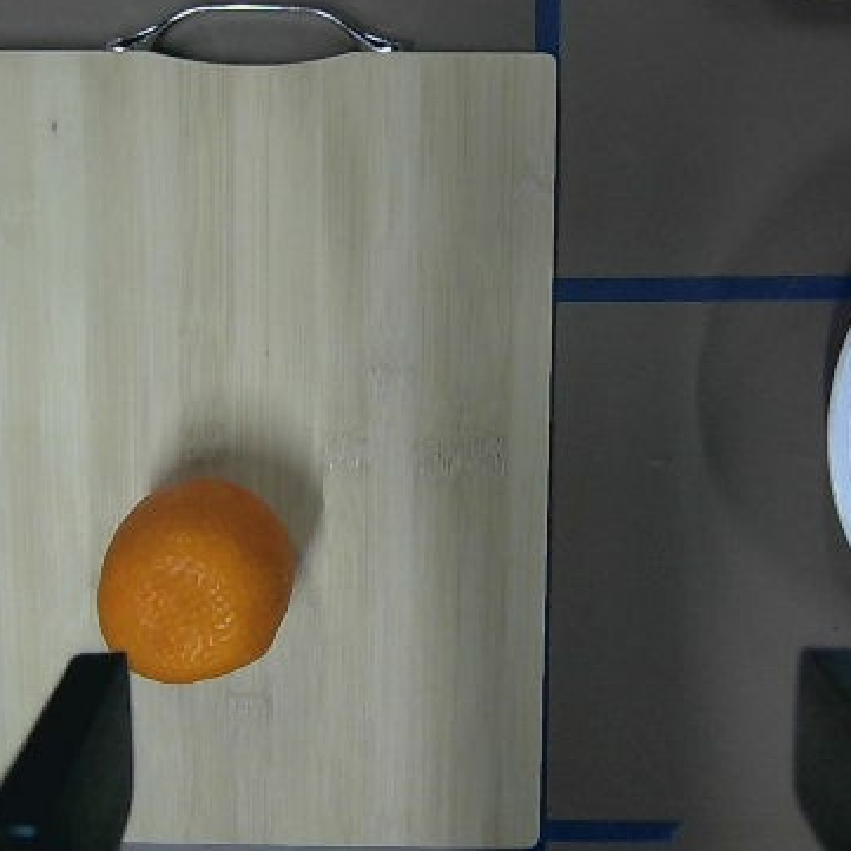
Query: Splitting the image down the middle, would the right piece hold less or more of the orange @ (199, 571) than the left piece?
Result: Less.
Query: On which side of the orange @ (199, 571), left or right as the camera sees it, should a brace go so it doesn't tip when the gripper pushes it sideways?
Result: Left.
